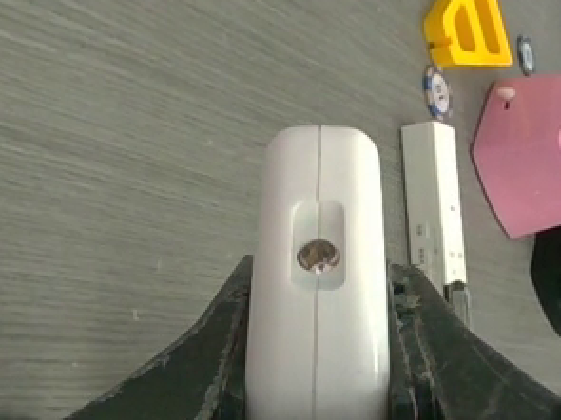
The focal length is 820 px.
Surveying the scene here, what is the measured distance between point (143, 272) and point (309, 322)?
224mm

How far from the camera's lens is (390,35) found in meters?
0.518

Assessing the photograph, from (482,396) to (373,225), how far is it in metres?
0.031

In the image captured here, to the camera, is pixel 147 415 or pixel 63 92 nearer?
pixel 147 415

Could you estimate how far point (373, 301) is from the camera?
0.103m

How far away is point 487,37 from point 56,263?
1.501ft

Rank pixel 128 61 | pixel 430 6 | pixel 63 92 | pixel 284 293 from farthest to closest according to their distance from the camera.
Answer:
pixel 430 6
pixel 128 61
pixel 63 92
pixel 284 293

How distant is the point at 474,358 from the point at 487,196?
537 mm

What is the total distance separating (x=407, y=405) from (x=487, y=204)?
0.542 meters

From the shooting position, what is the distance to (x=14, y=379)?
0.267 m

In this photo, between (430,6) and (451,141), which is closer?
(451,141)

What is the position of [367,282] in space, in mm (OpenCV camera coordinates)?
(11, 9, 104)

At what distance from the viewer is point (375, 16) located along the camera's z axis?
50.2 cm

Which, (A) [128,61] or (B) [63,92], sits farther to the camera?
(A) [128,61]

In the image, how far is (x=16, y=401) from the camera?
26.6 cm

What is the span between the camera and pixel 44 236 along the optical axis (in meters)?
0.282

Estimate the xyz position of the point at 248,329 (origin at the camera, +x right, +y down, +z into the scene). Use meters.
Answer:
(-0.004, 0.015, 0.105)

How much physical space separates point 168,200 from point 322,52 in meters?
0.154

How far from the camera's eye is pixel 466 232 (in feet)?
1.899

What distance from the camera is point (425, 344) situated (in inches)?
4.09

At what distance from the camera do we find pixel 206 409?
84 mm

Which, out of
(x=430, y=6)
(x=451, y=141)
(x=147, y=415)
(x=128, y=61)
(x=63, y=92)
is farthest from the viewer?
(x=430, y=6)

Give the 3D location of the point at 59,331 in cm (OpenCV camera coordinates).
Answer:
(-7.3, 4.0, 28.3)
